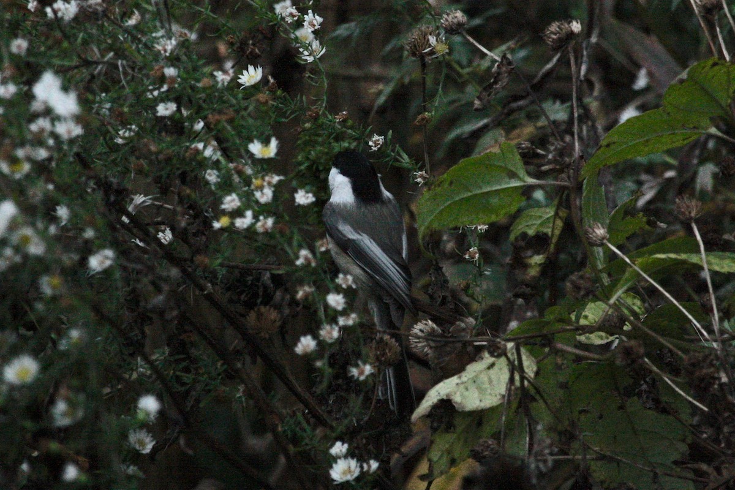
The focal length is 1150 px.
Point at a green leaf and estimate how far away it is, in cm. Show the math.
Location: (475, 383)
Edge pixels: (411, 416), (533, 358)
Apparent size = √((533 − 411)² + (416 − 358)²) = 135 px
Actual size ≈ 5.4 cm
Distance = focal length × actual size / apparent size = 1150 × 5.4 / 135 = 46.0 cm
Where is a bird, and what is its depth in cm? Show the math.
Location: (372, 256)
Edge pixels: (346, 150), (410, 413)
Apparent size = √((410 − 346)² + (413 − 150)²) = 271 px
Actual size ≈ 14.3 cm
Distance = focal length × actual size / apparent size = 1150 × 14.3 / 271 = 60.7 cm
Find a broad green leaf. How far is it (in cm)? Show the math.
Location: (474, 191)
Edge pixels: (416, 220), (522, 168)
Apparent size = √((522 − 416)² + (220 − 168)²) = 118 px
Actual size ≈ 4.8 cm
Distance = focal length × actual size / apparent size = 1150 × 4.8 / 118 = 46.8 cm
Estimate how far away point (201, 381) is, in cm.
45.4
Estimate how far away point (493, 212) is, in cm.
47.2
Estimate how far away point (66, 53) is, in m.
0.42
